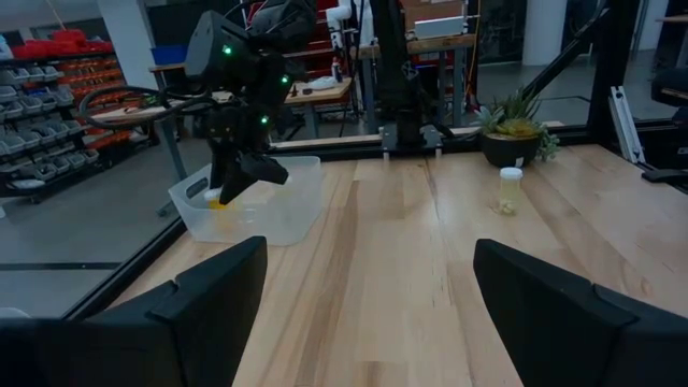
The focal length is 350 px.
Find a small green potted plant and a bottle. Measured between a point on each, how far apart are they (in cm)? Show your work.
Small green potted plant: pixel (517, 139), depth ~ 58.4 cm
Bottle: pixel (510, 173), depth ~ 45.6 cm
Offset across the image ~ 9.9 cm
Depth offset = 58.4 - 45.6 = 12.8 cm
Straight-line distance = sqrt(offset across the image**2 + depth offset**2) = sqrt(9.9**2 + 12.8**2) = 16.2 cm
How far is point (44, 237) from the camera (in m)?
2.615
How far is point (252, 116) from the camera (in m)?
0.430
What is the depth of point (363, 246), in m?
0.449
